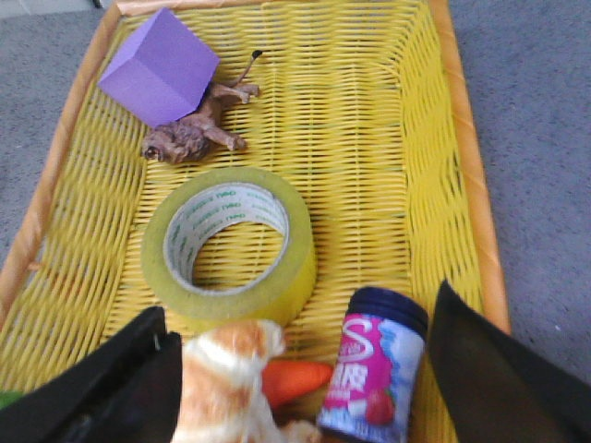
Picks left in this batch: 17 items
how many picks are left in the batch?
There are 17 items left to pick in this batch.

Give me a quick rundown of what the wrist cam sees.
A yellow woven basket with a tan rim sits on a grey speckled surface. Inside are a purple block, a brown toy animal, a roll of tape, a pink-and-blue container with a dark lid, an orange object and an orange-and-white item that looks like a plush toy. Two dark gripper fingers show at the bottom of the frame.

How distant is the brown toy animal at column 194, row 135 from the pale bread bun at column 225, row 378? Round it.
That's roughly 8 in.

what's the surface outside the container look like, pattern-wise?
Grey with fine speckles

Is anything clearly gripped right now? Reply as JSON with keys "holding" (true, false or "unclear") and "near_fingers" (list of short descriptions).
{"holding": "unclear", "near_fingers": ["orange-and-white plush-like item", "pink-and-blue container"]}

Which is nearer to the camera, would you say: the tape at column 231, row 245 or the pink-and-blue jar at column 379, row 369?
The pink-and-blue jar is nearer the lens.

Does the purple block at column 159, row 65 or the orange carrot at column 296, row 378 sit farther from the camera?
Probably the purple block.

